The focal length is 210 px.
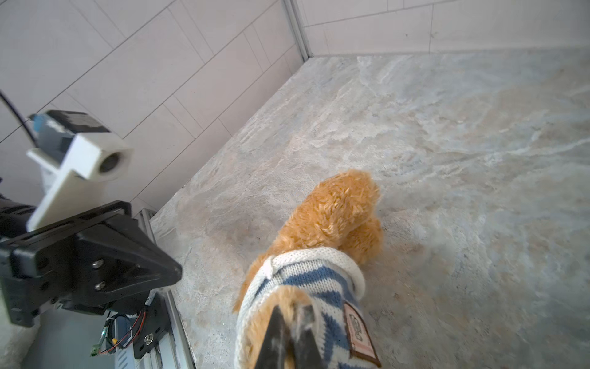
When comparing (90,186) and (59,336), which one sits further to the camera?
(59,336)

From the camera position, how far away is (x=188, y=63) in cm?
56.8

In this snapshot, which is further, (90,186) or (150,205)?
(150,205)

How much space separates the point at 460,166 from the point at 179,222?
0.567 meters

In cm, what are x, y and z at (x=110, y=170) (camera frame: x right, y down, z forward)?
(-13.9, -2.2, 16.7)

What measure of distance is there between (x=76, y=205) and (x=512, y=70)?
602mm

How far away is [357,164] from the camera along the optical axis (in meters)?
0.373

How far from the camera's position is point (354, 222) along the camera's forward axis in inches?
7.76

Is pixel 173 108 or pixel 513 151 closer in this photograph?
pixel 513 151

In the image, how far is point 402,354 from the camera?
0.216m

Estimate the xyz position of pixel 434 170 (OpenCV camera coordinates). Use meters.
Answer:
(0.221, -0.039, 0.306)

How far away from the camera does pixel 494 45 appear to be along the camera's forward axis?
0.393 meters

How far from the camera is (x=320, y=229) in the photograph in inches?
7.20

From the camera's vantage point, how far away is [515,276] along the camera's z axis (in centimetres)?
21.0

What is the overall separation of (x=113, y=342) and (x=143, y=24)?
0.643m

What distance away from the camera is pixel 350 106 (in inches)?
18.42

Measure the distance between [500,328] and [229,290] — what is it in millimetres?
337

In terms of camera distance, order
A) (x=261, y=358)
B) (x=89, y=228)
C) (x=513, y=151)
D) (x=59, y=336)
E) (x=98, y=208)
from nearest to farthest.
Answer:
1. (x=261, y=358)
2. (x=89, y=228)
3. (x=98, y=208)
4. (x=513, y=151)
5. (x=59, y=336)

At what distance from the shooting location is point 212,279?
38.0 cm

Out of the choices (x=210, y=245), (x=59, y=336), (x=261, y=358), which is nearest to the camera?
(x=261, y=358)

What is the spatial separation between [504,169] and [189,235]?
552 millimetres

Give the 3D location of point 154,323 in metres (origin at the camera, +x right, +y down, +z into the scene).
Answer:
(-0.228, 0.206, 0.368)

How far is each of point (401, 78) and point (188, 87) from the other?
0.546 metres
